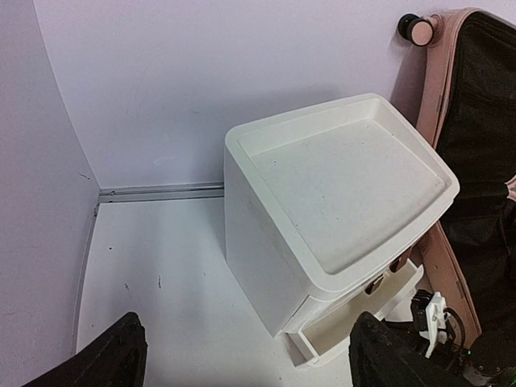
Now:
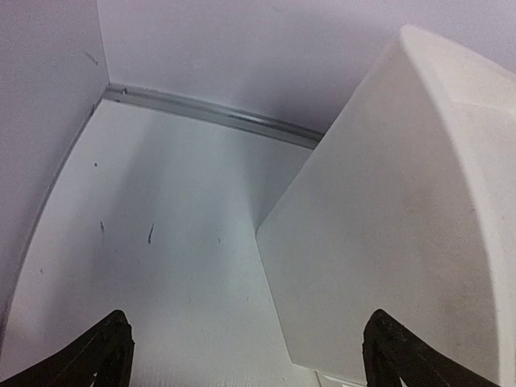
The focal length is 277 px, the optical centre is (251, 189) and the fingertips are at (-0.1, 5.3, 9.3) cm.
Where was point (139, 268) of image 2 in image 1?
[158, 304]
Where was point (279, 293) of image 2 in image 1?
[248, 293]
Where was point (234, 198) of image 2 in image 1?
[206, 244]
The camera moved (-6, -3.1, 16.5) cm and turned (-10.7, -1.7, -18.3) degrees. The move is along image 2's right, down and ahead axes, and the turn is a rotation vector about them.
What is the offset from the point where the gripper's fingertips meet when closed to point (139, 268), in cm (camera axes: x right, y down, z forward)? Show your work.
Match in image 1: (158, 304)
Lens distortion: too large to triangulate
Depth: about 28.5 cm
Right of the camera: about -12.5 cm
Down from the camera: about 8.9 cm
Offset = (right, down, depth) - fingertips = (-12.5, 8.9, 28.5) - (-0.1, 5.3, 9.3) = (-12.4, 3.6, 19.2) cm
Between the fingers? no
